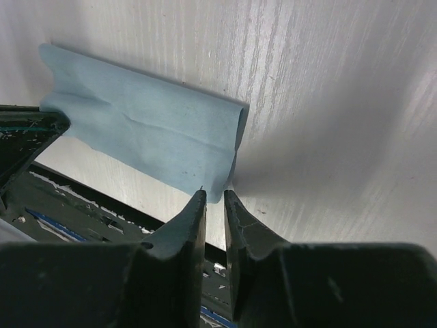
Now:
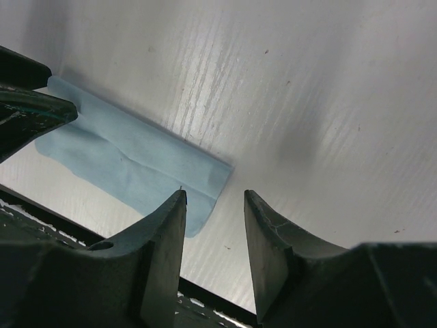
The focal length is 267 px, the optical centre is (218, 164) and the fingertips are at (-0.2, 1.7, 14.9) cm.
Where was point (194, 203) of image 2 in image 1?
[211, 160]
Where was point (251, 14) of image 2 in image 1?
out of view
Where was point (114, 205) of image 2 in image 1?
[136, 175]
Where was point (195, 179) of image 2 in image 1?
[204, 130]
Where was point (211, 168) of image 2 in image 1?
[219, 112]
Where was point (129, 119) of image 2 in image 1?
[115, 71]
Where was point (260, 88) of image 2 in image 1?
out of view
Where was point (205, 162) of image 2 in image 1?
[211, 106]
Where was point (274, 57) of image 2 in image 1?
out of view
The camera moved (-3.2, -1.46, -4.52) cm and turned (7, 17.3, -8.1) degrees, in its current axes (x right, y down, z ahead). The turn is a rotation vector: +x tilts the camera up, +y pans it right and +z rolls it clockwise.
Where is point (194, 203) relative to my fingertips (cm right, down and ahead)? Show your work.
In image 1: (211, 160)
Lens distortion: small
With the camera's turn undone = (211, 160) rotated by (-7, -17.3, 8.1) degrees = (125, 187)
Shift in x = 125 - 194 = -69 px
Pixels from centre = 125 - 218 = -93 px
Depth = (focal length * move right - pixels from centre * move ahead) / shift = (267 * (-3.2) - (-93) * (-4.52)) / (-69) = (-854.4 - 420.36) / (-69) = -1274.76 / (-69) = 18.5 cm
Right of the camera = (x - centre x) * depth / focal length = (194 - 218) * 18.5 / 267 = -1.7 cm
Down from the camera = (y - centre y) * depth / focal length = (203 - 164) * 18.5 / 267 = 2.7 cm
Offset = (right, down, depth) - fingertips = (-1.7, 2.7, 18.5) - (-0.2, 1.7, 14.9) = (-1.5, 1.0, 3.6) cm
Is that point where the fingertips would close? no
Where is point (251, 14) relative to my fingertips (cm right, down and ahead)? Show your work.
In image 1: out of view, so can't triangulate
Estimated depth ≈ 14.3 cm
Right of the camera = (x - centre x) * depth / focal length = (251 - 218) * 14.3 / 267 = 1.8 cm
Down from the camera = (y - centre y) * depth / focal length = (14 - 164) * 14.3 / 267 = -8.0 cm
Offset = (right, down, depth) - fingertips = (1.8, -8.0, 14.3) - (-0.2, 1.7, 14.9) = (2.0, -9.7, -0.6) cm
Is that point where the fingertips would close? no
